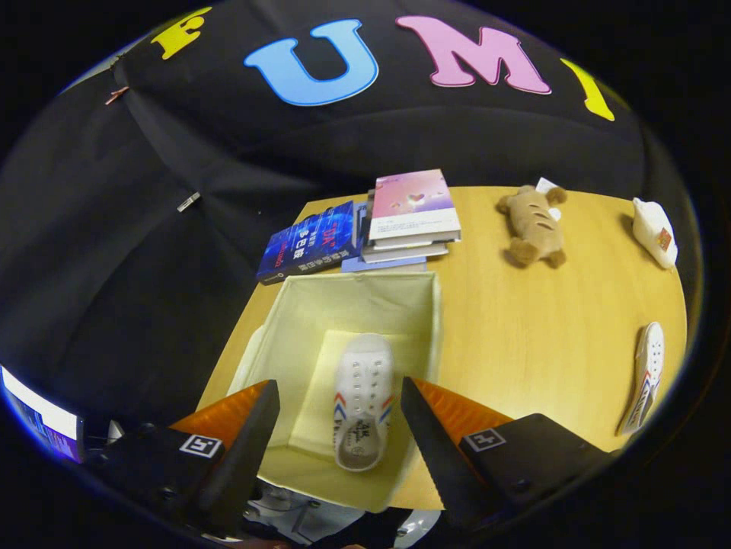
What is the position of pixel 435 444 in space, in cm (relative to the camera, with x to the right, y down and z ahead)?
(3.4, 8.5, 8.3)

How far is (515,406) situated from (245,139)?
992 millimetres

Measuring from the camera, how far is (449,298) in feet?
1.36

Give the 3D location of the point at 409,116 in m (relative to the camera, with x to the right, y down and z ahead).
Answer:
(0.124, -0.465, 0.514)

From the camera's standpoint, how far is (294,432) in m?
0.31

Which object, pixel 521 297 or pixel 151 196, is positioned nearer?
pixel 521 297

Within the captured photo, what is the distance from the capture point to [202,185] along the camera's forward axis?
0.75m

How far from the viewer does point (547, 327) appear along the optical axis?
0.32 meters

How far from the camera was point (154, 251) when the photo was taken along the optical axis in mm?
627

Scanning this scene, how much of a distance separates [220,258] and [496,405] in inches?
40.51

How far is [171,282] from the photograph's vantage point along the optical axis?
26.99 inches

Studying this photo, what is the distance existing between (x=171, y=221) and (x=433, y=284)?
90.6 cm

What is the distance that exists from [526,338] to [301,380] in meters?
0.36

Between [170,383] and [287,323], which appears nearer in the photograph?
[287,323]

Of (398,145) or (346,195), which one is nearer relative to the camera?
(398,145)

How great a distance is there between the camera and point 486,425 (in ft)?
0.26

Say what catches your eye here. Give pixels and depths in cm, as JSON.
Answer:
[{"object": "table", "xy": [518, 335], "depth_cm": 32.8}, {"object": "plush toy", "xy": [534, 224], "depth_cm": 38.7}, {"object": "storage box", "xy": [346, 305], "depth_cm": 35.3}, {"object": "books", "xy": [372, 228], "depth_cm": 45.8}]

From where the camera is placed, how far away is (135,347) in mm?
515
